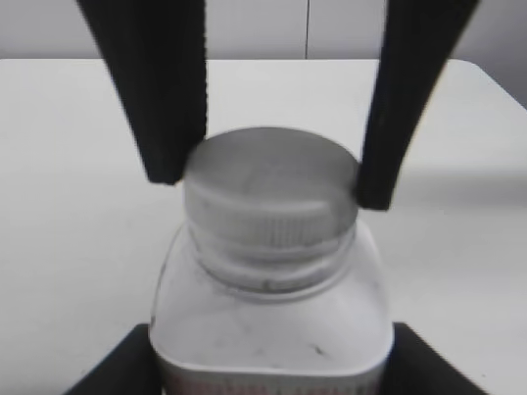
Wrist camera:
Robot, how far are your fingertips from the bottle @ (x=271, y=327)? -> Approximately 1.0 inches.
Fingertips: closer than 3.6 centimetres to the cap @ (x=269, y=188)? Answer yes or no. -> No.
